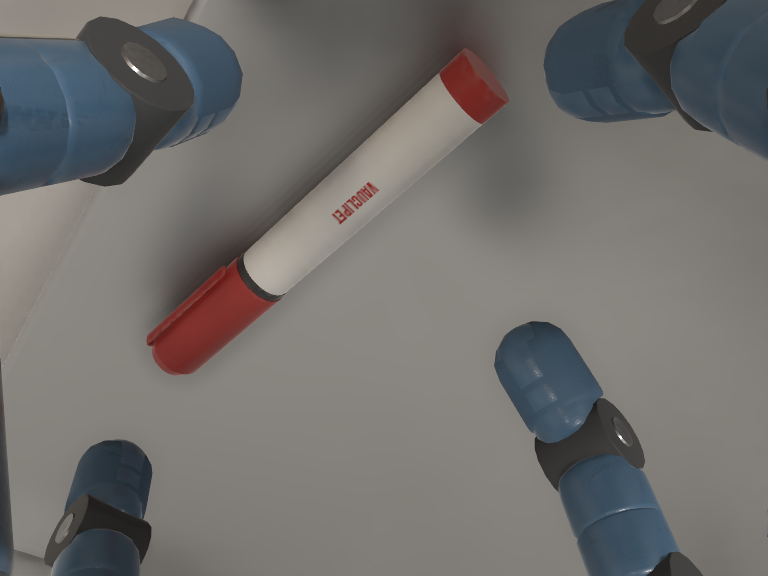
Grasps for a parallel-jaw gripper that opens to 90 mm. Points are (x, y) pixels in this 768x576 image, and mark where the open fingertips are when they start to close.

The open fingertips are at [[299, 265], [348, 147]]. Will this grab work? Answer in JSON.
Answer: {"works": false, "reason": "too_narrow"}

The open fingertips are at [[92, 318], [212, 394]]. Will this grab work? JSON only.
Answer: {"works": false, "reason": "slips"}

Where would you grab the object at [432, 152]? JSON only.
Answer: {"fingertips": [[255, 183], [354, 263]]}

